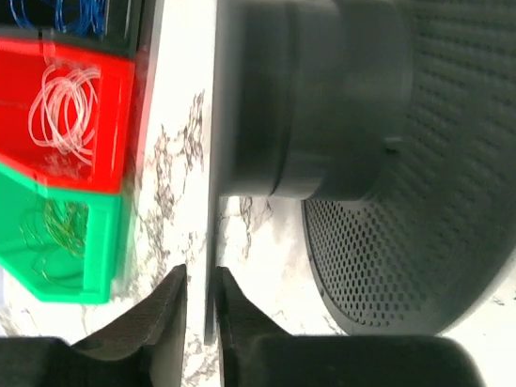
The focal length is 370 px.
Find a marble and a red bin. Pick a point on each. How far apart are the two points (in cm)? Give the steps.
Marble: pixel (262, 246), depth: about 29.3 cm
Red bin: pixel (15, 64), depth: about 39.4 cm
Difference across the image: about 31.9 cm
Depth difference = 39.4 - 29.3 = 10.1 cm
Distance = sqrt(difference across the image^2 + depth difference^2) = sqrt(31.9^2 + 10.1^2) = 33.5 cm
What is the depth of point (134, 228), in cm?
38.7
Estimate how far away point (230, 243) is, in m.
0.312
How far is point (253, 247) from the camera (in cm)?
29.9
